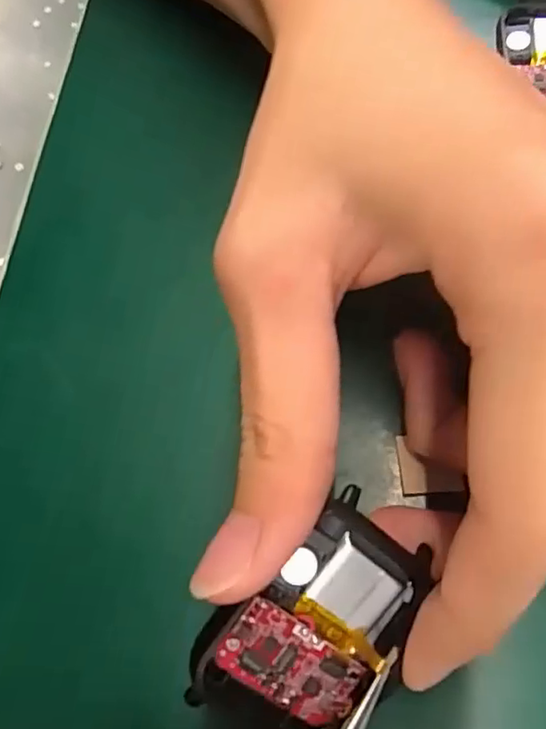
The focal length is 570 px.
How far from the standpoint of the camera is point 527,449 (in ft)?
0.274

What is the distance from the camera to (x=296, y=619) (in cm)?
11.6

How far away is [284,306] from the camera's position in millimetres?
108

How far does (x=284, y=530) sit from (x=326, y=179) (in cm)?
6.5

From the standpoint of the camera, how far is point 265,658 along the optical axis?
115 mm

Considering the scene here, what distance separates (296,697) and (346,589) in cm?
2.3

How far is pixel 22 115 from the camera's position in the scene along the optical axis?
1.241m

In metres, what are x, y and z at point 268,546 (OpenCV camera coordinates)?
(0.000, 0.032, 0.104)

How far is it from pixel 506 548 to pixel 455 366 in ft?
0.173

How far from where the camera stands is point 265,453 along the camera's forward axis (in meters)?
0.107

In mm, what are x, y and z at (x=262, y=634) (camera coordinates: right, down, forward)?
(-1, 52, 115)

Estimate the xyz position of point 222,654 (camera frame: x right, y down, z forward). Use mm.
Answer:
(-8, 55, 114)

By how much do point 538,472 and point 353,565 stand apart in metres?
0.047

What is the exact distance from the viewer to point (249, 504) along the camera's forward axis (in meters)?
0.107

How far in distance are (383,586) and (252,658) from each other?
29 millimetres

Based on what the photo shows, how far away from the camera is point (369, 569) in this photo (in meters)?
0.117

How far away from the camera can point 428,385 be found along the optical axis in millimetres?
133
